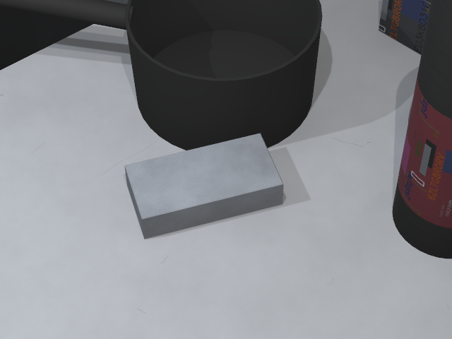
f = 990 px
the depth at the pot @ x=214, y=54 (mm)?
952 mm.

Judge whether the box @ x=203, y=185 lies more than 490 mm away from the camera. Reply YES or NO.
YES.

Judging from the image, how far is the surface at x=160, y=97 from the box @ x=203, y=185 (mm)?
88 mm.

Pick the farther one: the surface at x=289, y=135 or the surface at x=443, y=205.
The surface at x=289, y=135.

the surface at x=125, y=123 or the surface at x=123, y=319 nearer to camera
The surface at x=123, y=319.

In three-dimensional space, how far apart are the surface at x=152, y=183 and the surface at x=405, y=83 (mm)?
271 mm.

